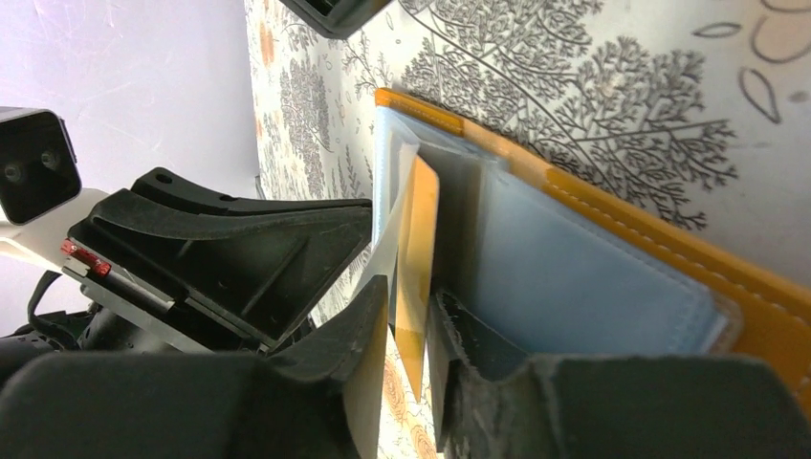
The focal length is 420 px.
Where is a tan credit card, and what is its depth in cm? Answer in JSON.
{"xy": [421, 193], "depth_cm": 12.9}
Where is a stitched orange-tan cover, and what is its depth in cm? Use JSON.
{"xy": [773, 300], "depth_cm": 6.3}
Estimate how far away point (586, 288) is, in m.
0.09
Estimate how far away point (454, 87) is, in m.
0.13
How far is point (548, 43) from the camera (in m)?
0.10
